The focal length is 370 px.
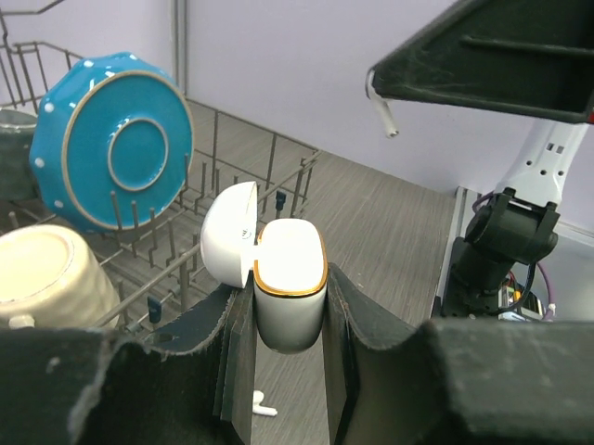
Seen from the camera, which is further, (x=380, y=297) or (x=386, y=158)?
(x=386, y=158)

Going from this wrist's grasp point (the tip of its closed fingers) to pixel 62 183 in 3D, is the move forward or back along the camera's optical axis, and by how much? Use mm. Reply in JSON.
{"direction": "forward", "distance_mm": 174}

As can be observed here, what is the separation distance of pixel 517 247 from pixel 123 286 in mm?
456

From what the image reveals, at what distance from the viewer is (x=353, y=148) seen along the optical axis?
2.677ft

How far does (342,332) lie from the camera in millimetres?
79

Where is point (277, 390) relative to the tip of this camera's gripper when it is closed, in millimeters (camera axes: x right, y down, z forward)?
(-16, 142, 200)

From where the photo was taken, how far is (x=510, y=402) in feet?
0.099

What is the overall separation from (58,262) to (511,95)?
0.299 meters

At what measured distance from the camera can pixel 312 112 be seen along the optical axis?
81.9cm

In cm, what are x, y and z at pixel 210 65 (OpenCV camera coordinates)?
(-21.3, -38.7, 88.0)

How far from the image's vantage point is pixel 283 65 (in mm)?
800

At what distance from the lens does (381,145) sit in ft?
2.571

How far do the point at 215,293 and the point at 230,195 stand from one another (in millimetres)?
32

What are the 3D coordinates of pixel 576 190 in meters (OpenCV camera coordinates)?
(0.518, -0.063, 0.669)

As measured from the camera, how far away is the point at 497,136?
0.683m

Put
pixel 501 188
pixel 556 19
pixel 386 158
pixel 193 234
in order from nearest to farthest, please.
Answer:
pixel 556 19 < pixel 501 188 < pixel 193 234 < pixel 386 158

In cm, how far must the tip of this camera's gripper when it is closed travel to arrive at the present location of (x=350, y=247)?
40.8

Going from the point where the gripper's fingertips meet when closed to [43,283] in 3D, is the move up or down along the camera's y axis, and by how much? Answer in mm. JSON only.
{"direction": "down", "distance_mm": 23}

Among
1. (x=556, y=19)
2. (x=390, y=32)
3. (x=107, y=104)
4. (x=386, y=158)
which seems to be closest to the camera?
(x=556, y=19)

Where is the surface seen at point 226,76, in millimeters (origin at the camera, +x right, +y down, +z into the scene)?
(-171, -357, 874)

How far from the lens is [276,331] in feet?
0.360

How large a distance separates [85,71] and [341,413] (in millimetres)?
361

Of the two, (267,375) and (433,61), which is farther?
(267,375)

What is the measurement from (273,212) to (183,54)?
21.97 inches

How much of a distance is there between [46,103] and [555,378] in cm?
38.2

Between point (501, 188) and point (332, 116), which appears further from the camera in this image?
point (332, 116)

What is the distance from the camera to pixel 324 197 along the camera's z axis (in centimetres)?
64.9
